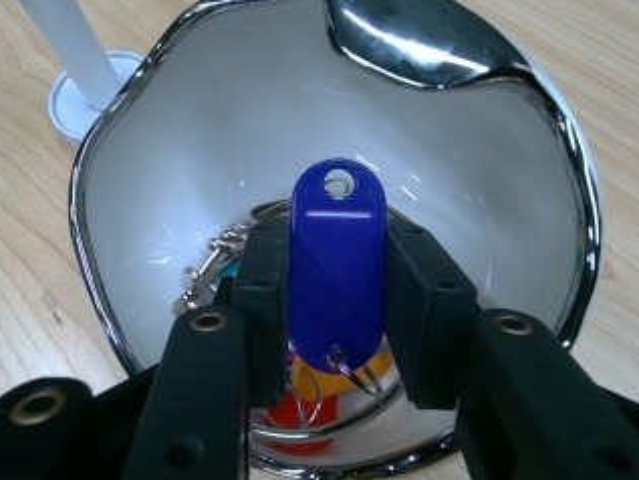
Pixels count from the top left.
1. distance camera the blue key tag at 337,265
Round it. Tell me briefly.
From the lens, the blue key tag at 337,265 is about 10 centimeters away.
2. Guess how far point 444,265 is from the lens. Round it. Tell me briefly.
Point 444,265 has a depth from the camera of 8 centimeters.
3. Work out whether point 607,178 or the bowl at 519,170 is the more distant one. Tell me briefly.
Of point 607,178 and the bowl at 519,170, the one sitting further away is point 607,178.
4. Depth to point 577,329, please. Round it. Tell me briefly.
The distance between the lens and point 577,329 is 9 centimeters.
